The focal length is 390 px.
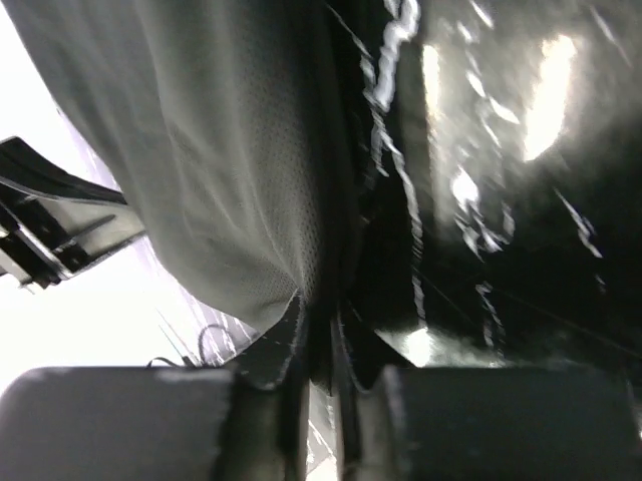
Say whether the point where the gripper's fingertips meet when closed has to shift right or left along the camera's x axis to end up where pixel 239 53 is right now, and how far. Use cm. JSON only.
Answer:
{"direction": "left", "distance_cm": 2.0}

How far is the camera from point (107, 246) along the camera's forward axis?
29.1cm

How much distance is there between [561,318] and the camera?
82 mm

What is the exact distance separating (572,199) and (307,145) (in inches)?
2.49

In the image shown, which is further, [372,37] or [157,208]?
[157,208]

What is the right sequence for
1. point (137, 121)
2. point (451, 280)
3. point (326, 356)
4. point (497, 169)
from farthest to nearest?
point (137, 121) > point (326, 356) > point (451, 280) > point (497, 169)

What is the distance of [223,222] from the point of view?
0.602 ft

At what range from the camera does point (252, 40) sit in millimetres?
96

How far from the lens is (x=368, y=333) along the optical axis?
98mm

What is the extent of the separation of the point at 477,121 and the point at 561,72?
0.017 m

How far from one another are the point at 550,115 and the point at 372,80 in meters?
0.041

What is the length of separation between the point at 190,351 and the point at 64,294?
28.6 centimetres

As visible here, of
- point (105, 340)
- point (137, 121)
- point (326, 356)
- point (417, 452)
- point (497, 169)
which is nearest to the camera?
point (417, 452)

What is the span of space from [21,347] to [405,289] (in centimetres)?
84.3

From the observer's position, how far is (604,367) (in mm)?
79

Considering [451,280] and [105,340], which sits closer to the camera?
[451,280]

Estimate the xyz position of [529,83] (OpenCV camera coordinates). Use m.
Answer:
(0.035, -0.028, 0.067)

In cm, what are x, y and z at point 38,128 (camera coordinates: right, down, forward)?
(-43.3, -17.5, 58.6)

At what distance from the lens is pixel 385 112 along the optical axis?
0.094m

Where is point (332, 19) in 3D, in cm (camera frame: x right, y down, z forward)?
(0.2, -5.4, 9.4)

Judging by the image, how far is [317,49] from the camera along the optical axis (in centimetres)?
9.6

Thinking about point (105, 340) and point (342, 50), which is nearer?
point (342, 50)

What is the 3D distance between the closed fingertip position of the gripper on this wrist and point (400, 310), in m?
0.035

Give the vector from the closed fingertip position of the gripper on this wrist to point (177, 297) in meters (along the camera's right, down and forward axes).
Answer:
(-0.184, 0.046, 0.343)

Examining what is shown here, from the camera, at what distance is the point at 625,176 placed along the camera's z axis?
6.2 centimetres

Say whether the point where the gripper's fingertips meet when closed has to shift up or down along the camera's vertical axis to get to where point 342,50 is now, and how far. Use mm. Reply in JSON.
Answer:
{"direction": "up", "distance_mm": 67}

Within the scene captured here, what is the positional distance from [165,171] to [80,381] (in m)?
0.194
